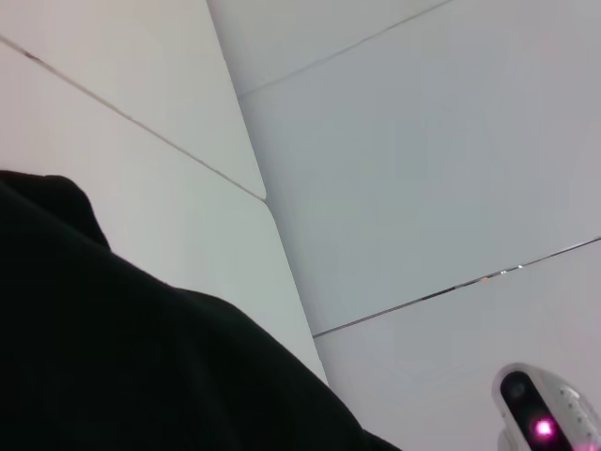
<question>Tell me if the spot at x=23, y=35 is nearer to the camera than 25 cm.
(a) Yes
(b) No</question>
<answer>(b)</answer>
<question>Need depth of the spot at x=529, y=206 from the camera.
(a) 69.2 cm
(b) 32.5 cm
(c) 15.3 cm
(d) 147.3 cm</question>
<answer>(a)</answer>
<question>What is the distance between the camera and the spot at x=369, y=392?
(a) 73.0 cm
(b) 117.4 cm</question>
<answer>(a)</answer>
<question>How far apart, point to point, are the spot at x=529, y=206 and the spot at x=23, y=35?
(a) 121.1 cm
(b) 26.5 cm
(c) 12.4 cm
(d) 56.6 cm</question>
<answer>(d)</answer>
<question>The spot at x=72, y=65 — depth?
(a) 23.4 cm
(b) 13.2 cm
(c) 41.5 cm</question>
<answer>(c)</answer>
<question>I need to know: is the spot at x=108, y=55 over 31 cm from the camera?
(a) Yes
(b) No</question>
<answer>(a)</answer>
